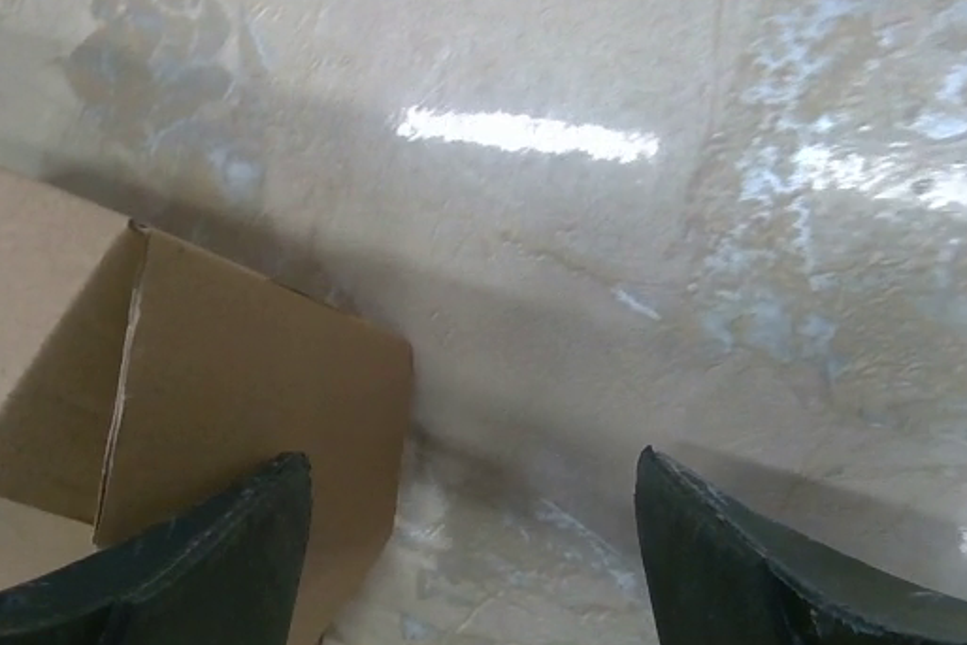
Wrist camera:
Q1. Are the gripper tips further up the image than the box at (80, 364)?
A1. no

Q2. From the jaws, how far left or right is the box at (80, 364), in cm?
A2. left by 5.8 cm

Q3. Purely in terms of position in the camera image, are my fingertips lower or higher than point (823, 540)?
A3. higher

